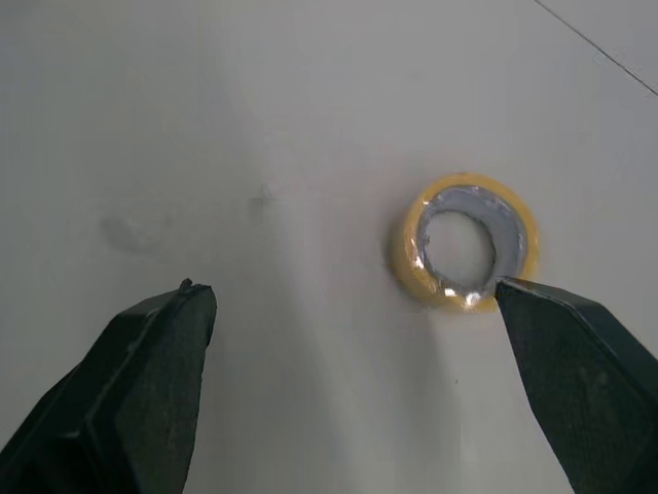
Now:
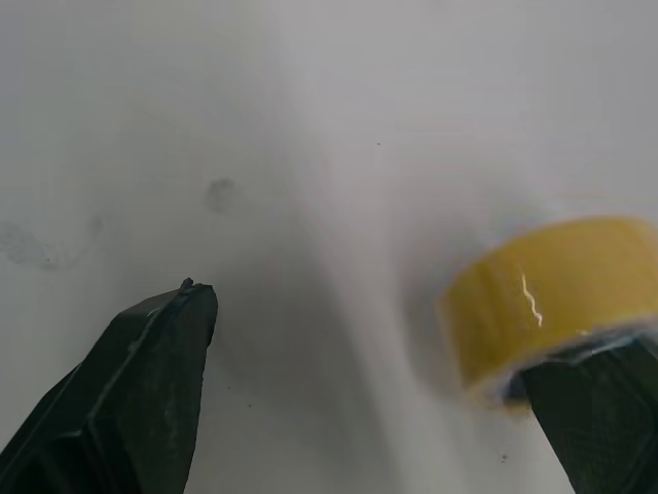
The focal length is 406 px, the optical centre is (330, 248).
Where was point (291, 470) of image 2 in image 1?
[310, 388]
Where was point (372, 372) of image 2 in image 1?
[370, 323]
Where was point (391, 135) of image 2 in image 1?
[388, 163]
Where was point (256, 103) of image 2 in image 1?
[295, 136]
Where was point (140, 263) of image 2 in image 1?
[208, 240]
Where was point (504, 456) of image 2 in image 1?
[462, 386]
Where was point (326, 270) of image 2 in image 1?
[340, 252]
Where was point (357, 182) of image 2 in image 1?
[363, 193]
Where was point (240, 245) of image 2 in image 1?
[279, 232]
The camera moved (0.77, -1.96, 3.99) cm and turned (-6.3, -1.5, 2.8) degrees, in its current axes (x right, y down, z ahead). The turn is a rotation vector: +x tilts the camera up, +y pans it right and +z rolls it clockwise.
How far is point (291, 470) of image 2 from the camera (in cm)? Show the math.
Match in image 1: (310, 388)
Lens distortion: small
With the camera's turn undone = (310, 388) rotated by (6.3, 1.5, -2.8) degrees = (327, 340)
Shift in y = 340 - 470 = -130 px
Pixels from centre = 340 - 248 = 92 px
Depth = (focal length * move down - pixels from centre * move ahead) / shift = (406 * (-1.96) - 92 * 3.99) / (-130) = (-795.76 - 367.08) / (-130) = -1162.84 / (-130) = 8.9 cm
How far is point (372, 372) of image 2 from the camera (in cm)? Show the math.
Match in image 1: (370, 323)
Lens distortion: small
With the camera's turn undone = (370, 323) rotated by (6.3, 1.5, -2.8) degrees = (383, 275)
Shift in y = 275 - 372 = -97 px
Pixels from centre = 275 - 248 = 27 px
Depth = (focal length * move down - pixels from centre * move ahead) / shift = (406 * (-1.96) - 27 * 3.99) / (-97) = (-795.76 - 107.73) / (-97) = -903.49 / (-97) = 9.3 cm
